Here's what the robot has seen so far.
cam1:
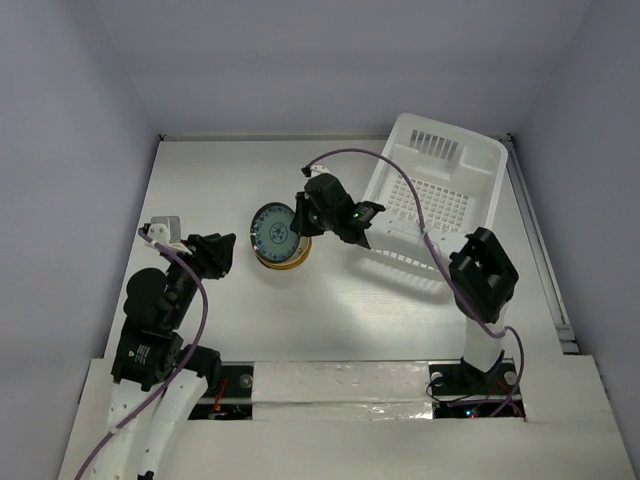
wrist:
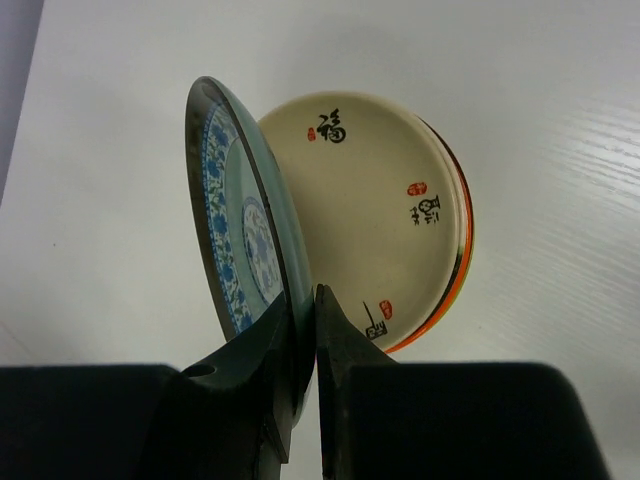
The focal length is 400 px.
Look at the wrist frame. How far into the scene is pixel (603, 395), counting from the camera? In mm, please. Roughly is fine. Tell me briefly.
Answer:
Around 209 mm.
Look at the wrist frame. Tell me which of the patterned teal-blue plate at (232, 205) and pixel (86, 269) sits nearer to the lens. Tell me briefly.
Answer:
The patterned teal-blue plate at (232, 205) is the nearer one.
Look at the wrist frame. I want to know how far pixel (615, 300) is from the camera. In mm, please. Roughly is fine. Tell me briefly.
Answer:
Approximately 205 mm.
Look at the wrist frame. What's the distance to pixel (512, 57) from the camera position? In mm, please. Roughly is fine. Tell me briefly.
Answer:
The depth is 221 mm.
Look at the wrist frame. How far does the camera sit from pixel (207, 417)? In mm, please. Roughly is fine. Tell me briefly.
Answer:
About 40 mm from the camera.
